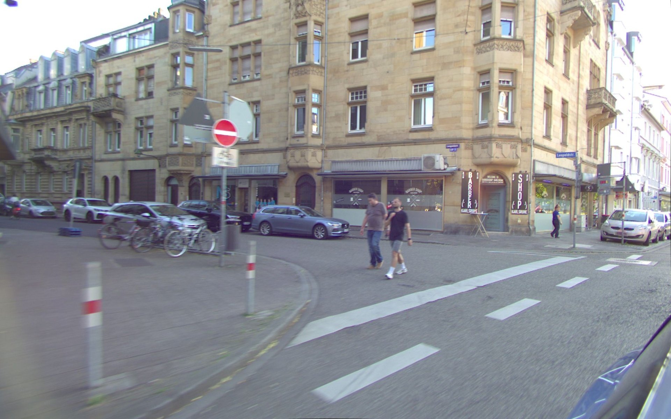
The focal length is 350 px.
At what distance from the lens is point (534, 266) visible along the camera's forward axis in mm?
8643

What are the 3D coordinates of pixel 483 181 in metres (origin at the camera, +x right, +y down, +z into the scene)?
(7.55, -1.17, 17.12)

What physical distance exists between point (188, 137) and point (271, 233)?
32.8ft

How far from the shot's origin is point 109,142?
2978cm

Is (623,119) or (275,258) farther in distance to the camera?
(623,119)

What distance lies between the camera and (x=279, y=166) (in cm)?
2142

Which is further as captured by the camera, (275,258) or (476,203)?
(476,203)

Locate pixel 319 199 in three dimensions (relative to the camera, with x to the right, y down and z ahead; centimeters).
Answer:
(-68, -35, 2027)

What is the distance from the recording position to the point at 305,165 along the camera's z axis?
19.9 metres

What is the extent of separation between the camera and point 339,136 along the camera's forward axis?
1967 centimetres

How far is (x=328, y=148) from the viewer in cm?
1997

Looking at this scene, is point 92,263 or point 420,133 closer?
point 92,263

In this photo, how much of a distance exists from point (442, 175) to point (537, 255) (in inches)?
278

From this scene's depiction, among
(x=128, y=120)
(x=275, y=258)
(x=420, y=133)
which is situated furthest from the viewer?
(x=128, y=120)

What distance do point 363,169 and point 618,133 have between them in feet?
73.5

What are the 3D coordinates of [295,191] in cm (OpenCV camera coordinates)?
(-217, -82, 2125)

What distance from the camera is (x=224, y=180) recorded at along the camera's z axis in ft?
84.7

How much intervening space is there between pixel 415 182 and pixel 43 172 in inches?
1377

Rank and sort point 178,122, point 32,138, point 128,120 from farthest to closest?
point 32,138 > point 128,120 > point 178,122

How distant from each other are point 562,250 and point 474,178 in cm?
536

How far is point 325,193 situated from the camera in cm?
2006

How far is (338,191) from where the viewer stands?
2227cm

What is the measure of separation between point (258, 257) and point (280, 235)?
7.09 metres
